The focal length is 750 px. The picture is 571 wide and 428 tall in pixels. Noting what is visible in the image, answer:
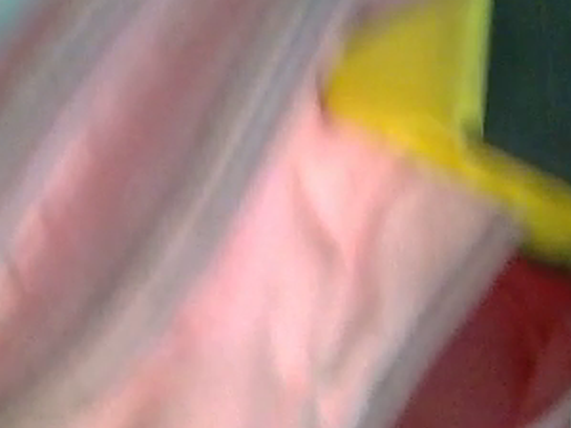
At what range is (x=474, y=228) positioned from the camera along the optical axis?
17.2 centimetres

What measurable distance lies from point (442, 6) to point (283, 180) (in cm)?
4.6

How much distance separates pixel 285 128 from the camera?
16.4 cm

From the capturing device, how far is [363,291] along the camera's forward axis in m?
0.172

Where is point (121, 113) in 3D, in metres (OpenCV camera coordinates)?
(-0.038, -0.023, 0.170)

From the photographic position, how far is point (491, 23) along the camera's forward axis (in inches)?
5.83

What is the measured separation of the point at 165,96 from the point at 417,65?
0.056m

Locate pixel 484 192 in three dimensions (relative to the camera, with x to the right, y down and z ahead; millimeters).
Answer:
(39, -4, 159)

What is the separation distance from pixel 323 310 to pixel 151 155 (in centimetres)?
5.1

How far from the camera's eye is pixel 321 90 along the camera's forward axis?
0.557 feet

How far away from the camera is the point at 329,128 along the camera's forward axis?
0.170 m

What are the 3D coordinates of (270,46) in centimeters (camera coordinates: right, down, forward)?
(-0.4, -3.7, 16.8)

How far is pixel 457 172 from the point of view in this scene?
6.11 inches

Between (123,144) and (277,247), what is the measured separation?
0.042 m

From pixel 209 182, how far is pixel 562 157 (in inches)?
2.57

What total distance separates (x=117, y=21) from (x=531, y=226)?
10.2 cm

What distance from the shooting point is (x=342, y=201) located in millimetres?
171

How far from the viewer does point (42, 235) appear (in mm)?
158
